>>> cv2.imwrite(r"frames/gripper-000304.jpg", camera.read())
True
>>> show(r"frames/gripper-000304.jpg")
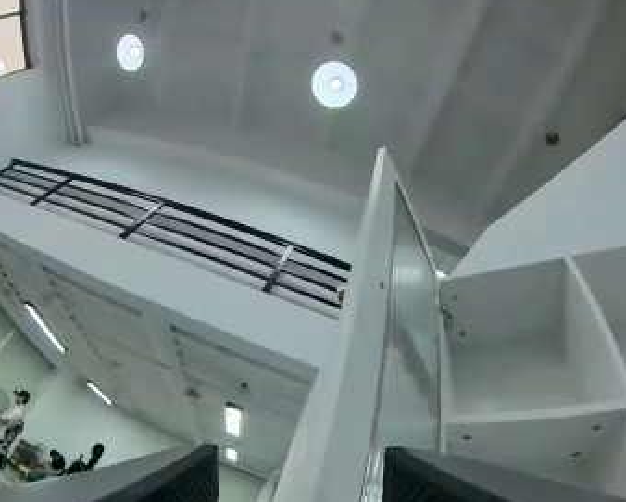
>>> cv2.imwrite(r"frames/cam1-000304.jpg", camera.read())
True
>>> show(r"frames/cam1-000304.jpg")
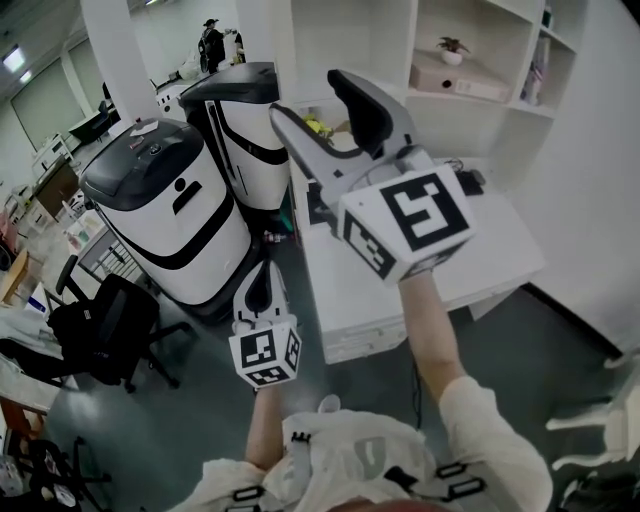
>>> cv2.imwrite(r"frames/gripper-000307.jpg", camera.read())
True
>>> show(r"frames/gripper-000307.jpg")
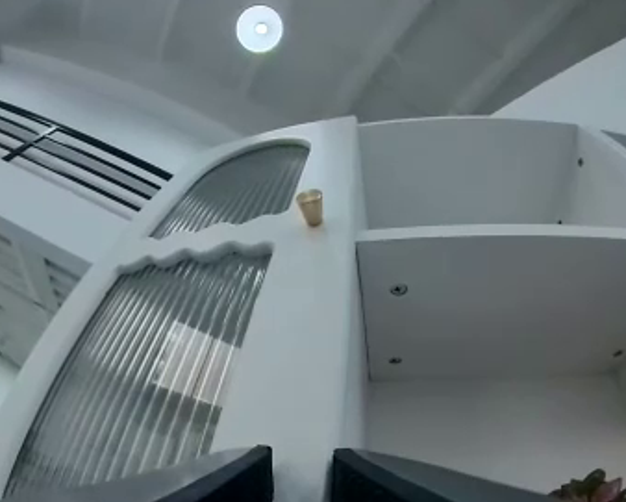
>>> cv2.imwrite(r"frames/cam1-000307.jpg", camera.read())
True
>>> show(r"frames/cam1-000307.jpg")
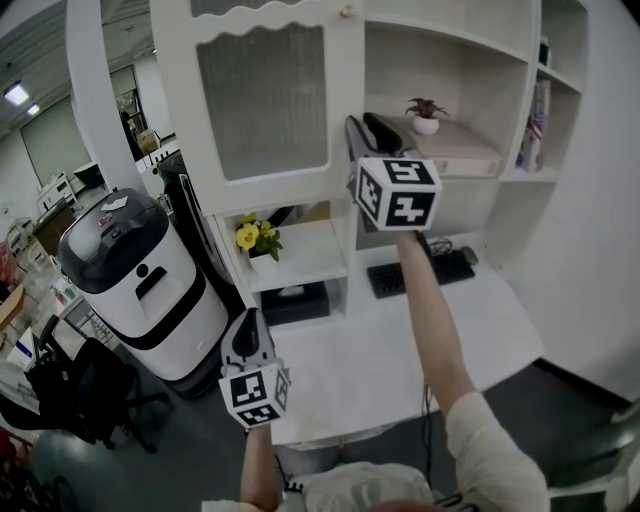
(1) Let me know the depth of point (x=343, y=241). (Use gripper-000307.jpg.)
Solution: 0.20 meters.
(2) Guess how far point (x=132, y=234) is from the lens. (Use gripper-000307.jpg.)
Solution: 0.30 meters.
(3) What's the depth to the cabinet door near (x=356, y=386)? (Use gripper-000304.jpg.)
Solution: 0.15 meters.
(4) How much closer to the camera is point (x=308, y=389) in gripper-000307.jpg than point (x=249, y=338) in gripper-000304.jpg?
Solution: 1.65 meters.
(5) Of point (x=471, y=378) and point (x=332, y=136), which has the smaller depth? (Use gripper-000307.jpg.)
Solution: Point (x=471, y=378).
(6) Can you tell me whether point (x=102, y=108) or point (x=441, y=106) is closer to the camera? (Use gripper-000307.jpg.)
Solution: Point (x=102, y=108).
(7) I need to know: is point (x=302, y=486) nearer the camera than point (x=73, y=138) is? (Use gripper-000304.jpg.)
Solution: Yes.
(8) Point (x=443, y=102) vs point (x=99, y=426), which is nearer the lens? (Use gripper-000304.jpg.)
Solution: Point (x=443, y=102).
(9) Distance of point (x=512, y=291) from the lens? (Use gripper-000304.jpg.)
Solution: 0.53 meters.
